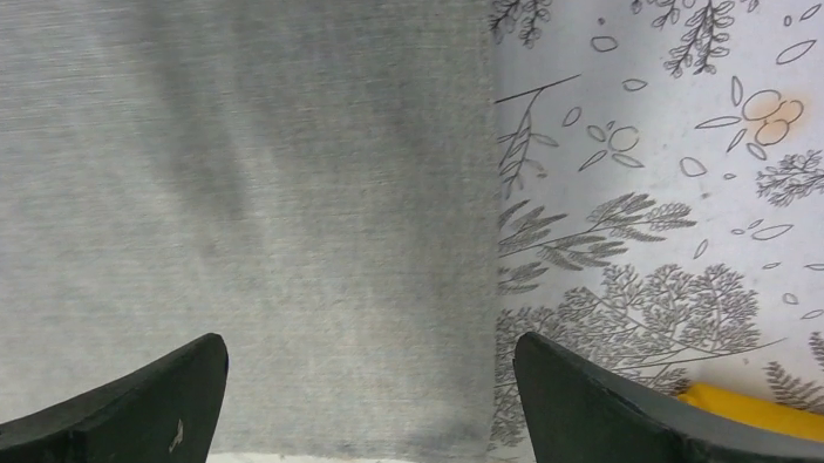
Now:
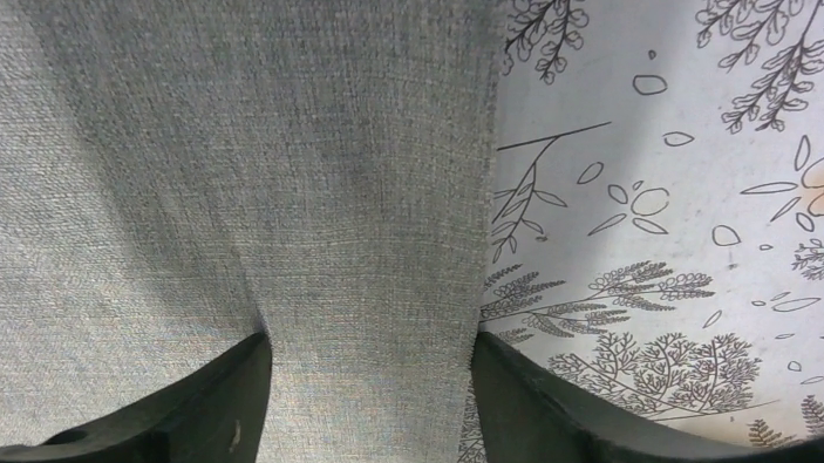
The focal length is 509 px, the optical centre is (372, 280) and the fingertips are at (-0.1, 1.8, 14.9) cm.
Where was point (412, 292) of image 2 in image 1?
[444, 225]
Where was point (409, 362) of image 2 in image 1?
[446, 294]
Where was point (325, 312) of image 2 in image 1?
[378, 247]
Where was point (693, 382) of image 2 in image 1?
[699, 318]
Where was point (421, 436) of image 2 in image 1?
[461, 376]
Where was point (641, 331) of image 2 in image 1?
[640, 262]
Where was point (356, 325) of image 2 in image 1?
[402, 259]
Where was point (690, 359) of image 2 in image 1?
[691, 292]
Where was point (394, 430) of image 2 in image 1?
[438, 371]
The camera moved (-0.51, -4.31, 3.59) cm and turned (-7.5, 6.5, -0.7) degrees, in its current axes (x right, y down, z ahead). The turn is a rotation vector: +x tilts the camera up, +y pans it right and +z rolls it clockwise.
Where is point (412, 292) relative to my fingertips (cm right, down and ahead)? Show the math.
Same point in image 1: (444, 225)
Lens distortion: small
Corrected for the turn = (444, 225) rotated by (7.5, -6.5, 0.7) degrees = (388, 158)
Disparity in y = 158 - 292 = -134 px
Pixels from centre = 158 - 280 = -122 px
Depth = (focal length × move down - pixels from centre × move ahead) / disparity = (509 × (-4.31) - (-122) × 3.59) / (-134) = (-2193.79 - (-437.98)) / (-134) = -1755.81 / (-134) = 13.1 cm
Right of the camera = (x - centre x) × depth / focal length = (412 - 372) × 13.1 / 509 = 1.0 cm
Down from the camera = (y - centre y) × depth / focal length = (292 - 280) × 13.1 / 509 = 0.3 cm
Offset = (right, down, depth) - fingertips = (1.0, 0.3, 13.1) - (-0.1, 1.8, 14.9) = (1.1, -1.5, -1.8) cm
Between the fingers? no
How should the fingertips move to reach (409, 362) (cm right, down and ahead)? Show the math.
Same point in image 1: (446, 294)
Lens distortion: small
Corrected for the turn = (446, 294) rotated by (7.5, -6.5, 0.7) degrees = (388, 228)
Disparity in y = 228 - 362 = -134 px
Pixels from centre = 228 - 280 = -52 px
Depth = (focal length × move down - pixels from centre × move ahead) / disparity = (509 × (-4.31) - (-52) × 3.59) / (-134) = (-2193.79 - (-186.68)) / (-134) = -2007.11 / (-134) = 15.0 cm
Right of the camera = (x - centre x) × depth / focal length = (409 - 372) × 15.0 / 509 = 1.1 cm
Down from the camera = (y - centre y) × depth / focal length = (362 - 280) × 15.0 / 509 = 2.4 cm
Offset = (right, down, depth) - fingertips = (1.1, 2.4, 15.0) - (-0.1, 1.8, 14.9) = (1.2, 0.6, 0.1) cm
Between the fingers? yes
